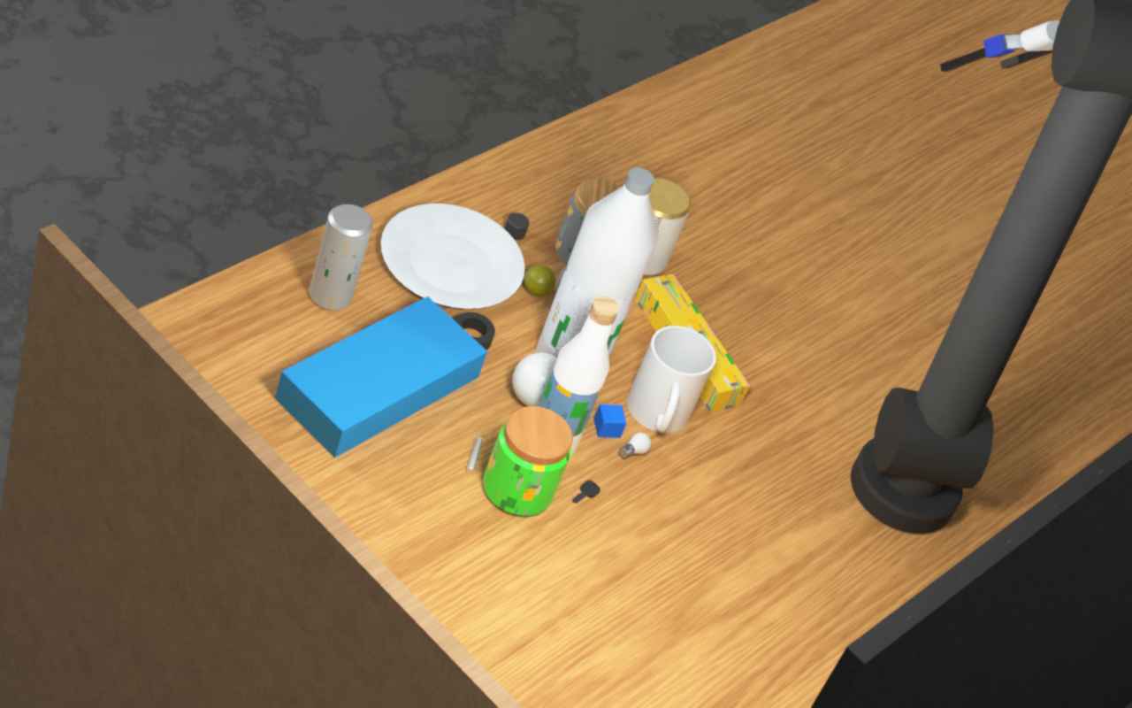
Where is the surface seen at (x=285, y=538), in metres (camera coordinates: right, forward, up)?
(-0.286, 2.283, -0.188)

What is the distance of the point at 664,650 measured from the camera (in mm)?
2479

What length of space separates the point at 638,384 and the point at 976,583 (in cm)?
83.4

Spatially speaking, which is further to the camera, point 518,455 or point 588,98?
point 588,98

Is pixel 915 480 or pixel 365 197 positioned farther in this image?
pixel 365 197

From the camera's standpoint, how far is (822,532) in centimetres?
266.6

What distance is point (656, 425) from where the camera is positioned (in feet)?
8.860

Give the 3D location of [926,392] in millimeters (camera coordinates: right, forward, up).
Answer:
(421, 2617, -45)

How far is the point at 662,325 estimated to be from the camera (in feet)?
9.220

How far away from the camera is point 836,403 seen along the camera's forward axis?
282.6 centimetres

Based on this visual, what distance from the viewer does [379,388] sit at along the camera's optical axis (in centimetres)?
257.0

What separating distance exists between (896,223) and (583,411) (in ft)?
2.395

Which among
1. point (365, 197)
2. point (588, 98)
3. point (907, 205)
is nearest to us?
point (907, 205)

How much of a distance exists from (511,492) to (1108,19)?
827 millimetres

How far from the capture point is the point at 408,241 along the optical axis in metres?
2.809

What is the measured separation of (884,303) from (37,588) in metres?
1.154

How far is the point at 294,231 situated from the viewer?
12.533 feet

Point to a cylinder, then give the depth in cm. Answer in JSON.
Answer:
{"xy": [516, 226], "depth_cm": 285.8}

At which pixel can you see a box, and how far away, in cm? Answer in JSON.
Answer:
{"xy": [682, 311], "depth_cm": 280.8}
